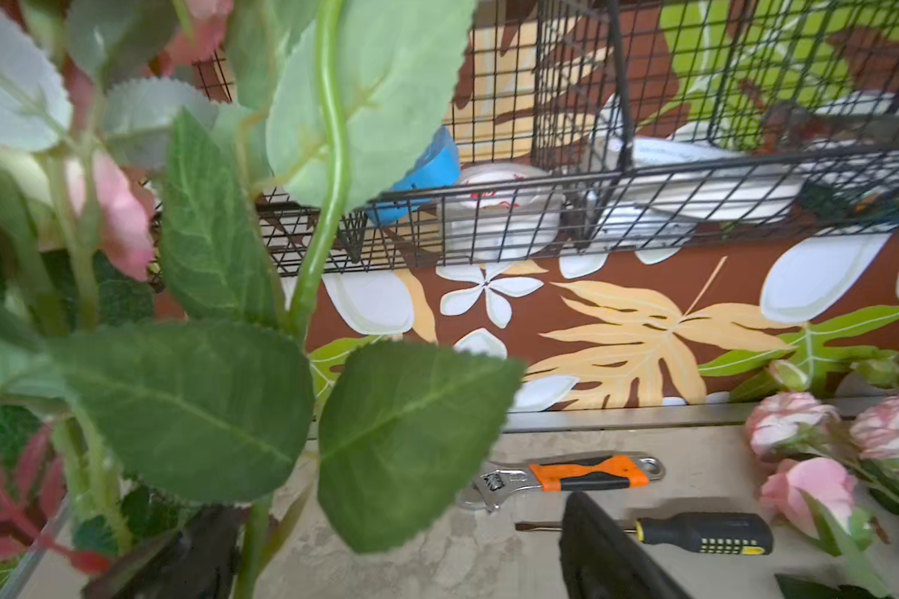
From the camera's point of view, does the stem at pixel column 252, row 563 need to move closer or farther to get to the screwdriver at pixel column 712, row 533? farther
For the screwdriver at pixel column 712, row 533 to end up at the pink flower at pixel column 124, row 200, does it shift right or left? left
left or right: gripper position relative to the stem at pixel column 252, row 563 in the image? right
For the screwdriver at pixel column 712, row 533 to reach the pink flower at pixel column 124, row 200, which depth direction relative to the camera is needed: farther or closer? closer
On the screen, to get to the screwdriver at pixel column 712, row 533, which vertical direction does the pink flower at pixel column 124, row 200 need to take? down
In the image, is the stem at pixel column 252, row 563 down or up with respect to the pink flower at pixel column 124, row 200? down
